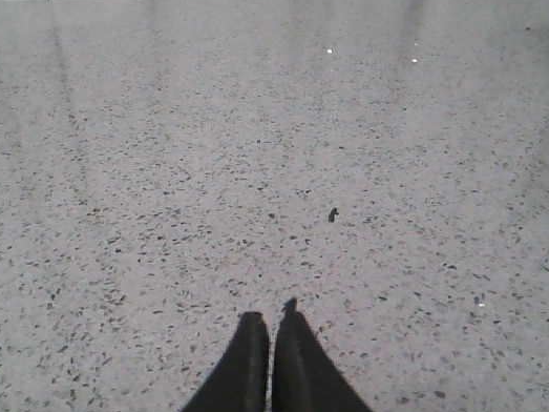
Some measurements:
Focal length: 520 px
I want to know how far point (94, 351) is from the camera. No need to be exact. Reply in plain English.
The estimated depth of point (94, 351) from the camera is 0.17m.
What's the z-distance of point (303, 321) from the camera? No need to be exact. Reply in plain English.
Seen from the camera, point (303, 321) lies at a depth of 0.11m.
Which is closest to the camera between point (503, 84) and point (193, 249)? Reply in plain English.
Of point (503, 84) and point (193, 249), the camera is closer to point (193, 249).
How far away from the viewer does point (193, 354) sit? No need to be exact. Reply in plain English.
The distance from the camera to point (193, 354) is 0.17m.
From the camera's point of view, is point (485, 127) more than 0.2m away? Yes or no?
yes
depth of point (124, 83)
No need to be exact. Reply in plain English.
The distance between the lens and point (124, 83) is 0.36m.
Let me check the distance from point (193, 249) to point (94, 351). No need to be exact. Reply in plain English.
Between point (193, 249) and point (94, 351), the distance is 0.06m.
